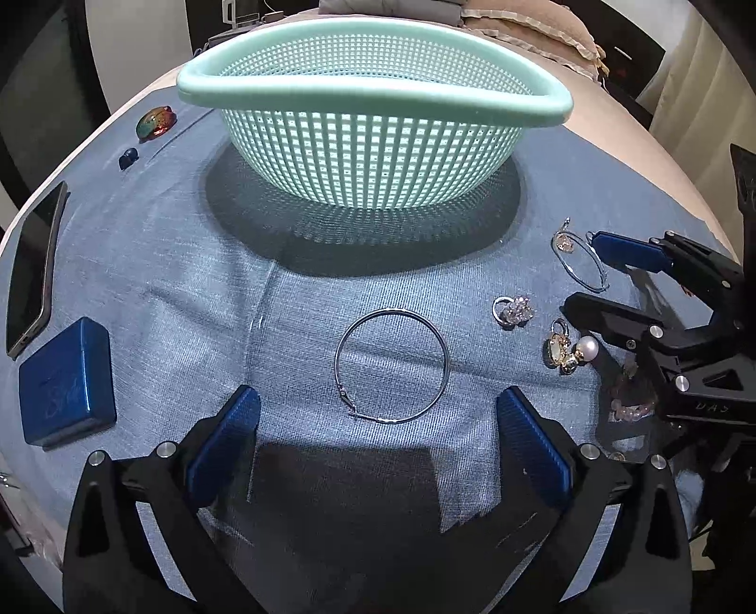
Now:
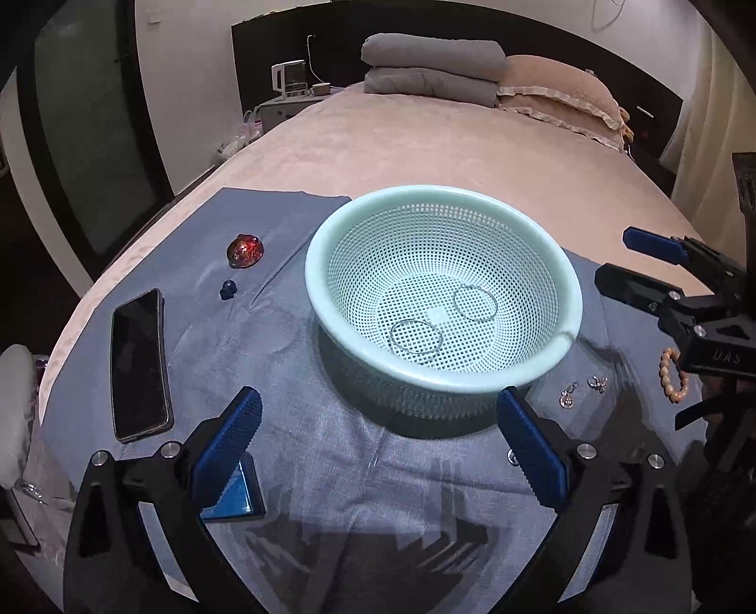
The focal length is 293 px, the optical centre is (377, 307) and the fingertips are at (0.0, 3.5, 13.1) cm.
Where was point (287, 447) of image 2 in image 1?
[143, 309]
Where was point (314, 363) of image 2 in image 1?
[196, 196]
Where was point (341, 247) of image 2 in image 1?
[248, 61]
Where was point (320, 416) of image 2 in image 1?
[189, 257]
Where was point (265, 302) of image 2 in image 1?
[163, 156]
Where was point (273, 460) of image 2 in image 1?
[126, 331]
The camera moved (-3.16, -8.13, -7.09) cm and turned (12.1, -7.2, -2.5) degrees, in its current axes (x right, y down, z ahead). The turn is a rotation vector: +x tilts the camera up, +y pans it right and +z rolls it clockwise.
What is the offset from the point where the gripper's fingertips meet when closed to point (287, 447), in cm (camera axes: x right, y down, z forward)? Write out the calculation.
Same point in image 1: (143, 309)
Lens distortion: too large to triangulate
Estimated depth ≈ 18.6 cm
Right of the camera ≈ -6.4 cm
Down from the camera ≈ 10.1 cm
From the fingertips = (right, down, depth) - fingertips = (-6.4, 10.1, 18.6) - (0.0, 3.5, 13.1) = (-6.4, 6.6, 5.5) cm
Would closing now pinch that exact spot? no
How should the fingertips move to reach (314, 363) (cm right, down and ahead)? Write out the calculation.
Same point in image 1: (196, 196)
Lens distortion: too large to triangulate
Estimated depth ≈ 22.9 cm
Right of the camera = (x - centre x) * depth / focal length = (314 - 377) * 22.9 / 293 = -4.9 cm
Down from the camera = (y - centre y) * depth / focal length = (363 - 307) * 22.9 / 293 = 4.4 cm
From the fingertips = (right, down, depth) - fingertips = (-4.9, 4.4, 22.9) - (0.0, 3.5, 13.1) = (-4.9, 0.9, 9.8) cm
Would closing now pinch that exact spot? no
